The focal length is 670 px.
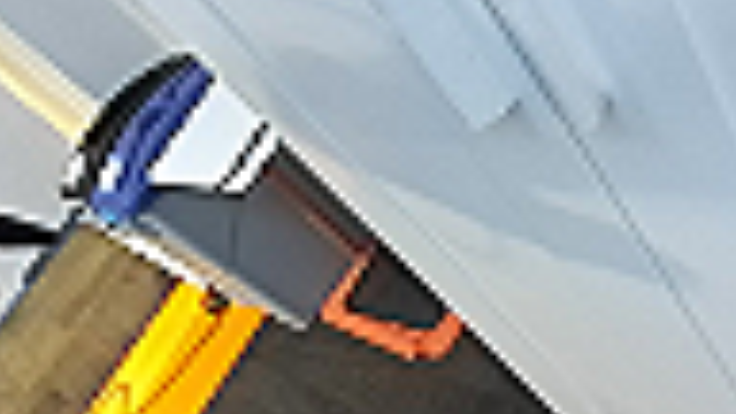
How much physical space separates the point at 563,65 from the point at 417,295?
138.6 centimetres

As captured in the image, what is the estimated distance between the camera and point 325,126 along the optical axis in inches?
26.02

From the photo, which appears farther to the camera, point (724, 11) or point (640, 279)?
point (640, 279)

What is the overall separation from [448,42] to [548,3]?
0.07 metres

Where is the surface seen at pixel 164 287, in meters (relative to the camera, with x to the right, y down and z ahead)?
(-0.782, 0.313, 2.597)

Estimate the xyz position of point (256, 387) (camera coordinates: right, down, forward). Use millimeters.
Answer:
(-313, 511, 1877)

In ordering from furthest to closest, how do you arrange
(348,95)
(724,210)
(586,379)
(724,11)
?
(586,379) → (348,95) → (724,210) → (724,11)

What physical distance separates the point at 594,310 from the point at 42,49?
173.9cm

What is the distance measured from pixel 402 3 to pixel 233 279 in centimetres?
147.1

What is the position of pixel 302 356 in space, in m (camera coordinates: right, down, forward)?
(-0.179, 0.415, 1.839)

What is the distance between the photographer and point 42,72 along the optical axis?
2.07 m

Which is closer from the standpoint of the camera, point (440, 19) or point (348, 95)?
point (440, 19)

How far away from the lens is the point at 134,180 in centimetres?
162.4

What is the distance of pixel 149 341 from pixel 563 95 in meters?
2.29

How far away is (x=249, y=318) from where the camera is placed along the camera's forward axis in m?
2.12

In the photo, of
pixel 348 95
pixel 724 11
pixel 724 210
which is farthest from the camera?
pixel 348 95

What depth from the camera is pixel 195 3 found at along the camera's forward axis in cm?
59.9

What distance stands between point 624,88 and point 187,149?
1278 millimetres

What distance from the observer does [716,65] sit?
1.073ft

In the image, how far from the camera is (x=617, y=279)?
1.916 feet

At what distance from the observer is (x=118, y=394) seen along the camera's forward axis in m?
2.30

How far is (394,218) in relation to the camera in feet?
2.52

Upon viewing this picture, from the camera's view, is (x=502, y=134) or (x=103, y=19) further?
(x=103, y=19)
